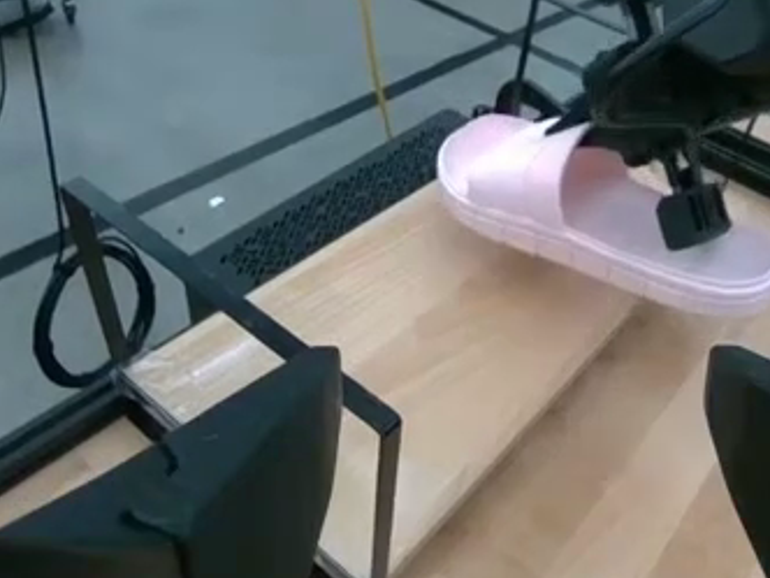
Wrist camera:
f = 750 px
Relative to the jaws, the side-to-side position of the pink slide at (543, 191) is 0.04m right.
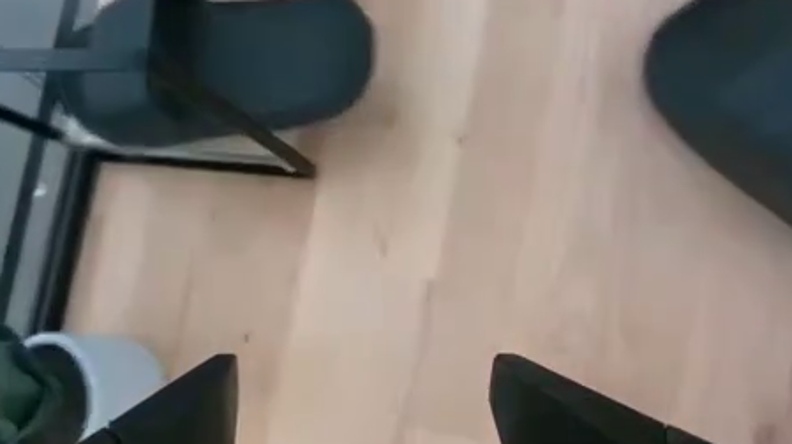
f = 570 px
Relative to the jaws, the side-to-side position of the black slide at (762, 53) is 0.20m right.
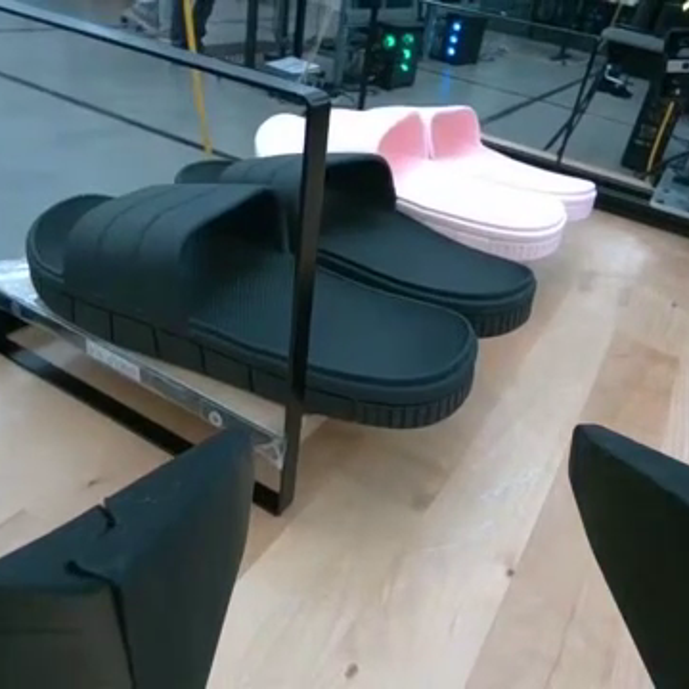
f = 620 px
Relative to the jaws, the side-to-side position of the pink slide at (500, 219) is 0.08m right.
